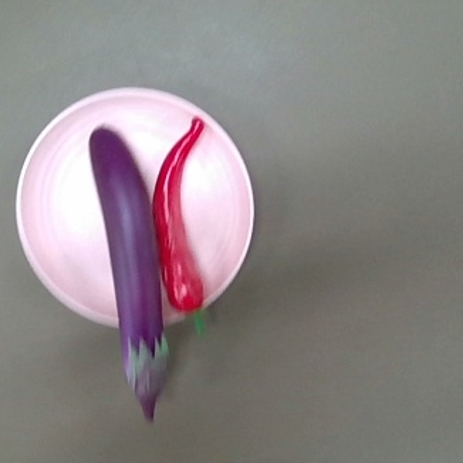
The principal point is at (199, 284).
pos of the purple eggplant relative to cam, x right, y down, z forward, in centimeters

[-5.9, -6.9, 43.5]

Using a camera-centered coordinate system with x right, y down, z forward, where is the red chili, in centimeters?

[-1.3, 0.0, 46.6]

